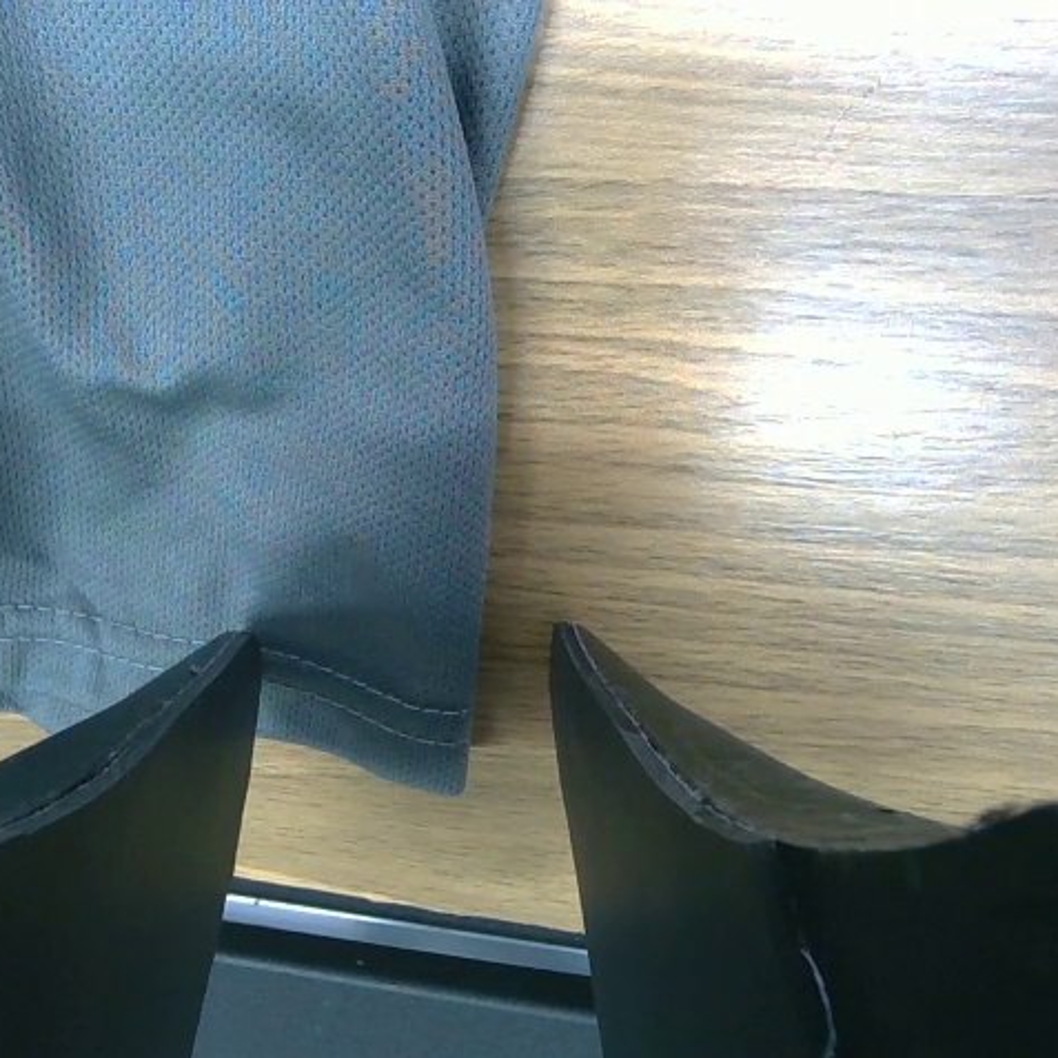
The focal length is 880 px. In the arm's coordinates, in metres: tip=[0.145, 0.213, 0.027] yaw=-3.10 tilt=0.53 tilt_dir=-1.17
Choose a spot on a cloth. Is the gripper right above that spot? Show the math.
Cloth: pixel (109, 375)
Going straight down, the gripper lands at: (401, 652)
Error right in the picture ~ -0.041 m
Error up in the picture ~ 0.048 m
Picture right, in the arm's axes = (cos(yaw), sin(yaw)) = (cos(-3.10), sin(-3.10)) = (-0.999, -0.042)
Picture up, in the arm's axes = (-sin(yaw), cos(yaw)) = (0.042, -0.999)
Move = error right * picture right + error up * picture up = -0.041 * (-0.999, -0.042) + 0.048 * (0.042, -0.999) = (0.043, -0.046) m
New position = tip + move = (0.145, 0.213) + (0.043, -0.046) = (0.188, 0.167) m
Distance to move = sqrt(0.043**2 + (-0.046)**2) = 0.063 m
Lined up (within 0.02 m)? 0.063 >= 0.02, so no
